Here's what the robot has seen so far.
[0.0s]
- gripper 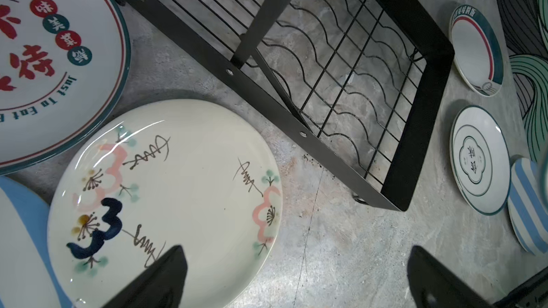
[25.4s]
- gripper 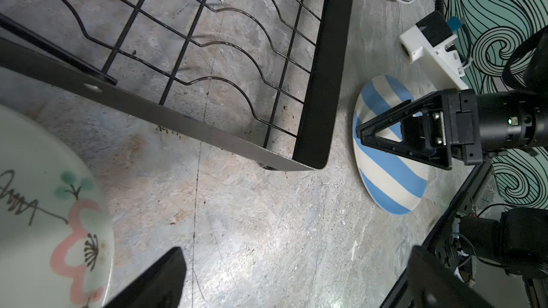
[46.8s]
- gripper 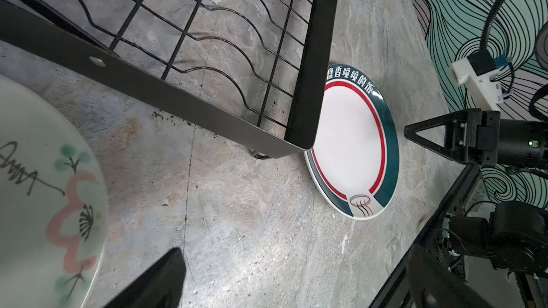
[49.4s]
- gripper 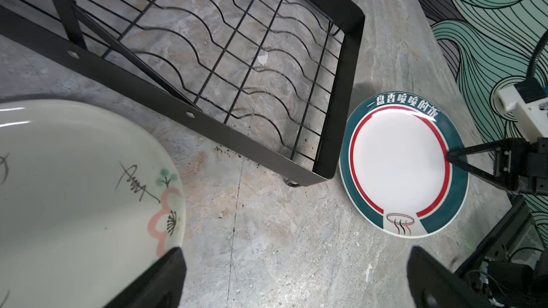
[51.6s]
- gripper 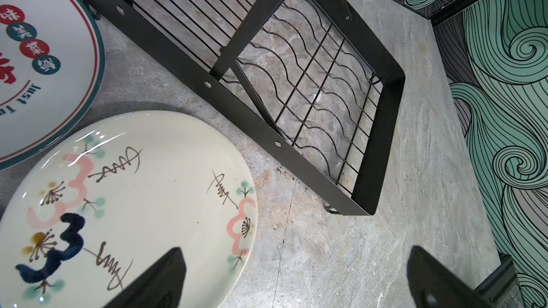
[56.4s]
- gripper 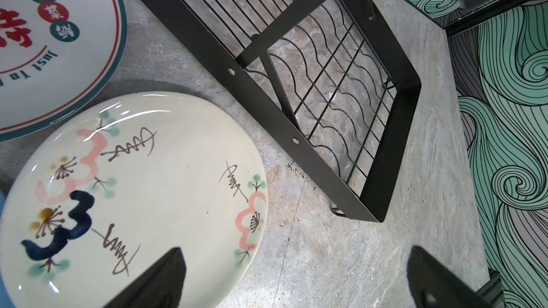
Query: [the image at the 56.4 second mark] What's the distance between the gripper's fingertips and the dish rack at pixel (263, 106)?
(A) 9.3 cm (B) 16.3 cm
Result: B
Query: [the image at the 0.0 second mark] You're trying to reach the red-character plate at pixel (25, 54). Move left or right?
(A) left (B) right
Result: A
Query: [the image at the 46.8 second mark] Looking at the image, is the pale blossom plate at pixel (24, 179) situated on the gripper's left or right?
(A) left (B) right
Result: A
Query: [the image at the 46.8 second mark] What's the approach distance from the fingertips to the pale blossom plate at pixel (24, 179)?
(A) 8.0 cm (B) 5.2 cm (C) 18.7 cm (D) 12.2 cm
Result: B
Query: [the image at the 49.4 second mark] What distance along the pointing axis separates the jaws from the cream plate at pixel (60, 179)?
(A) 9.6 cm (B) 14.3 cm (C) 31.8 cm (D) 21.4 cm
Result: A
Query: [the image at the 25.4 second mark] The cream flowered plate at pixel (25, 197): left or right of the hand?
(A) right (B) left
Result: B
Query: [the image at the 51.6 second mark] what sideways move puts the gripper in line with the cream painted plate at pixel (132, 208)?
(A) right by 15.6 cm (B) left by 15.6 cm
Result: B
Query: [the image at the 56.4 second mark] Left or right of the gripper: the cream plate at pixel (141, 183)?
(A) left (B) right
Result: A
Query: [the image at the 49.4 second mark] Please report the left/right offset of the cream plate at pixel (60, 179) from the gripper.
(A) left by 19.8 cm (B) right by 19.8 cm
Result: A
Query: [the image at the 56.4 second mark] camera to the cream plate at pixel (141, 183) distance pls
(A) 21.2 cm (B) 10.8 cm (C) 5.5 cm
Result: A
